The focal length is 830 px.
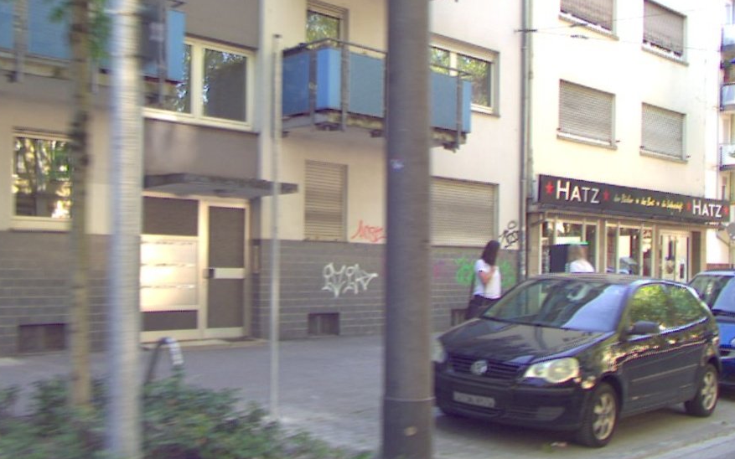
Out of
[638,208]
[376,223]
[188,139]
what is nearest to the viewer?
[188,139]

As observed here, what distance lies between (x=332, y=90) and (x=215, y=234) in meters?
2.89

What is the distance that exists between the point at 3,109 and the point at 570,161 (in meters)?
14.1

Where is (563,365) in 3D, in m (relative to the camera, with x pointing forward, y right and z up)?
(7.44, 1.64, -1.12)

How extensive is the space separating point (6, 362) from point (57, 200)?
4.22 metres

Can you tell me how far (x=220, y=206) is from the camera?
13.6 m

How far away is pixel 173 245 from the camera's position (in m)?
12.7

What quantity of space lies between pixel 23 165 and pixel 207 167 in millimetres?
3353

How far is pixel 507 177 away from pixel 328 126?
605 cm

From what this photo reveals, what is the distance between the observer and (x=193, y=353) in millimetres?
11479

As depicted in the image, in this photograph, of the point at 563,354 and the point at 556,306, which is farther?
the point at 556,306

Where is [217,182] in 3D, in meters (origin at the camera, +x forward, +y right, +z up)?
(12.04, -2.20, 0.68)

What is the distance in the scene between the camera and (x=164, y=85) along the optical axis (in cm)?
1094

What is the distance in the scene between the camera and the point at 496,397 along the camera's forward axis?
24.3 ft

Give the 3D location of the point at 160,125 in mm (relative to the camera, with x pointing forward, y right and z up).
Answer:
(12488, -3171, 1552)

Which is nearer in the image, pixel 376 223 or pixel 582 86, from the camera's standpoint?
pixel 376 223

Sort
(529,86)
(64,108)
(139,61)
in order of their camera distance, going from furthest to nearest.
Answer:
(529,86), (64,108), (139,61)

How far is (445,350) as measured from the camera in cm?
799

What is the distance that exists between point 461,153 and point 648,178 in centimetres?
809

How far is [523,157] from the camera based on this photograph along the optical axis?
19504 millimetres

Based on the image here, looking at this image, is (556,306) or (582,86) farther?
(582,86)

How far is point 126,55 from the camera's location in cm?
443

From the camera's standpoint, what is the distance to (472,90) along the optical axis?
15.8 meters
